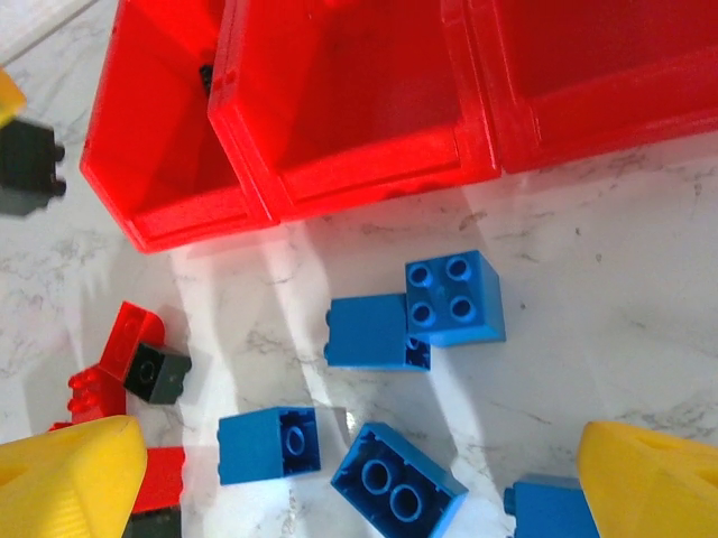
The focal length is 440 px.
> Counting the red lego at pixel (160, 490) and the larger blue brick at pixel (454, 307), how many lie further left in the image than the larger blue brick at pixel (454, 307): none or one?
one
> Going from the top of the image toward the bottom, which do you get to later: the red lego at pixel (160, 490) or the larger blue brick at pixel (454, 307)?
the red lego
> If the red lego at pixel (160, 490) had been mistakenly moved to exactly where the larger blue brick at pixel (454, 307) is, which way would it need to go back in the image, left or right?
left
